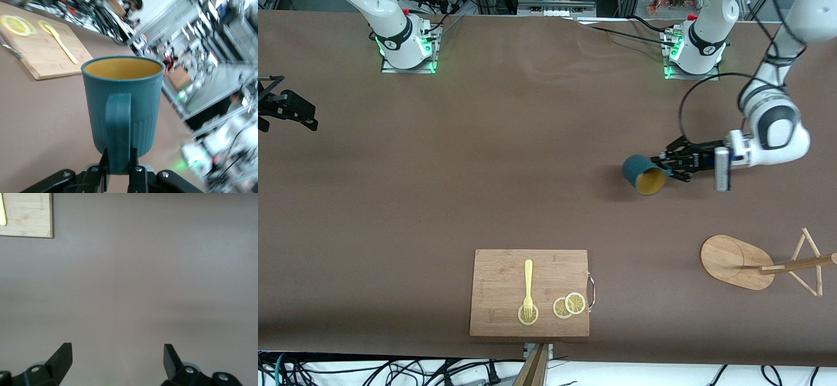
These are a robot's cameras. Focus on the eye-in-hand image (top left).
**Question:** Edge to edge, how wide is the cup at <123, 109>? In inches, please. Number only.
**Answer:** 2.5

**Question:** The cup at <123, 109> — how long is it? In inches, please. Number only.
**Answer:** 4.8

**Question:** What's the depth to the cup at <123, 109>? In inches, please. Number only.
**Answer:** 4.3

